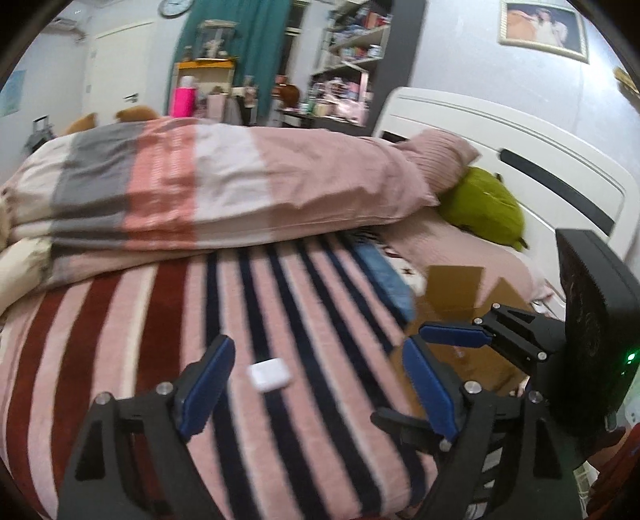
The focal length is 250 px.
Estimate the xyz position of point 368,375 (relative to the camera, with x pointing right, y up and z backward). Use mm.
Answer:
(74, -154, -335)

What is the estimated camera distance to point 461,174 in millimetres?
628

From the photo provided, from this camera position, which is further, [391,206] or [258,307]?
[391,206]

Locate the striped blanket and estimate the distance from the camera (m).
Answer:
(160, 320), 0.326 m

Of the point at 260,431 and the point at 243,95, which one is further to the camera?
the point at 243,95

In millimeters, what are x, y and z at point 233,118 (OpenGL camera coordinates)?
(-646, 1163, -1527)

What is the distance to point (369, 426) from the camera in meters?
0.27

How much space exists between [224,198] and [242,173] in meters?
0.07

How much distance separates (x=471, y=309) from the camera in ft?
1.10

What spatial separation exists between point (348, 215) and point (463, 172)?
425mm

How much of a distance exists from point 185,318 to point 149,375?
0.380 ft

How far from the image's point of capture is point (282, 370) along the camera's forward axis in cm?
30.0

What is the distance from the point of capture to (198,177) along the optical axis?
44.2 centimetres

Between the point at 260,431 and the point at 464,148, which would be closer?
the point at 260,431

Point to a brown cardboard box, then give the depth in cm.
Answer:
(456,304), 32.6 cm

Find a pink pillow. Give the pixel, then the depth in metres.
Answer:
(440, 160), 0.575 metres

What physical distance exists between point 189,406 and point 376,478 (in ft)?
0.88

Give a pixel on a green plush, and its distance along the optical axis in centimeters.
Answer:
[480, 208], 60.4 centimeters

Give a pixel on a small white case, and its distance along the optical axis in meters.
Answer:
[268, 374], 0.292 meters

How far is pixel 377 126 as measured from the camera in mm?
1328

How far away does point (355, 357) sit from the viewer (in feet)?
1.18

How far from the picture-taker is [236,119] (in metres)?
1.53

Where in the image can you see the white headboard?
(540, 160)
